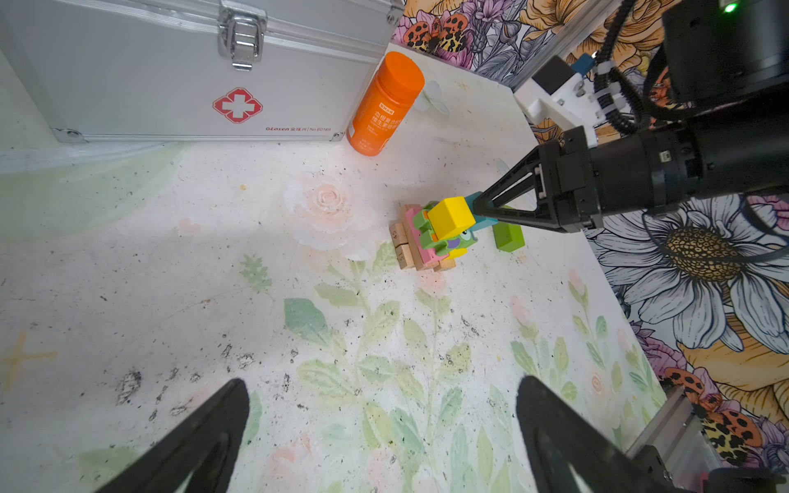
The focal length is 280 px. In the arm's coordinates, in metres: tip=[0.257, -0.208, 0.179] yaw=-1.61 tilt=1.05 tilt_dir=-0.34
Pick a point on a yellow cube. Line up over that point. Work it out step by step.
Yellow cube: at (450, 216)
Spot straight below the gripper: (285, 403)
Error right in the picture ~ 0.113 m
Error up in the picture ~ 0.148 m
Picture right, in the arm's axes = (cos(yaw), sin(yaw)) = (cos(-1.61), sin(-1.61)) = (-0.039, -0.999)
Picture up, in the arm's axes = (-sin(yaw), cos(yaw)) = (0.999, -0.039)
Move = error right * picture right + error up * picture up = 0.113 * (-0.039, -0.999) + 0.148 * (0.999, -0.039) = (0.143, -0.119) m
Target = tip + move = (0.257, -0.208) + (0.143, -0.119) = (0.400, -0.327) m
Distance to move = sqrt(0.143**2 + (-0.119)**2) = 0.186 m
Already lined up (within 0.02 m)? 0.186 >= 0.02, so no
